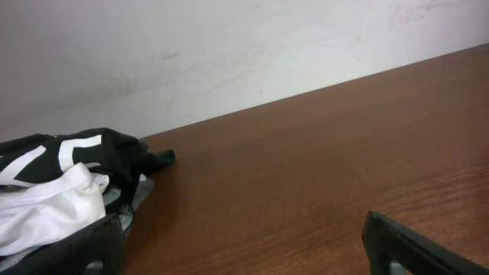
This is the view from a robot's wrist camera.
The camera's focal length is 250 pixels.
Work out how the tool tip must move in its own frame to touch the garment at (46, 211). left: 195 millimeters, then down: 99 millimeters, then forward: 113 millimeters
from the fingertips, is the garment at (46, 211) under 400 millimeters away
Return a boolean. true
